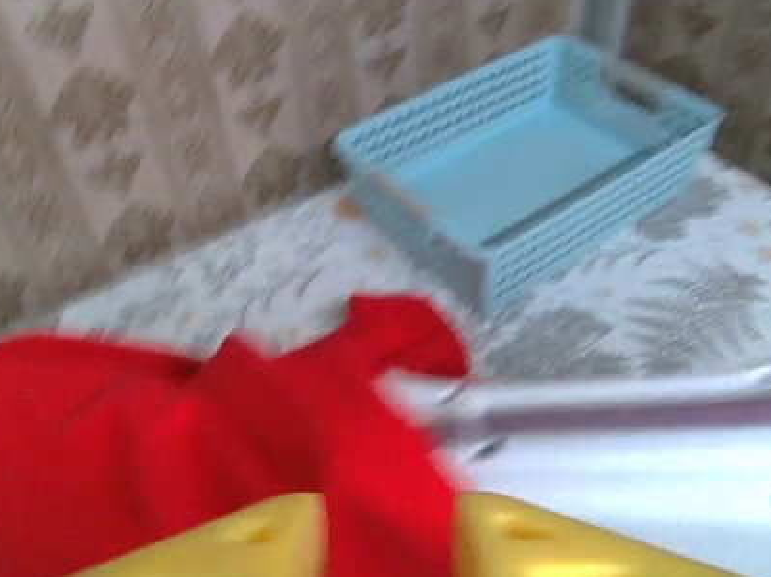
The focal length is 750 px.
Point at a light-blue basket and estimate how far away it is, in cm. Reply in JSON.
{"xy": [513, 165], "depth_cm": 76.0}
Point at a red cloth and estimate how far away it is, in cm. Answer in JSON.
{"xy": [73, 453], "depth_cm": 28.8}
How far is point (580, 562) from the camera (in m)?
0.071
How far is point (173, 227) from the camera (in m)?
0.710
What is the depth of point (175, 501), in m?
0.264
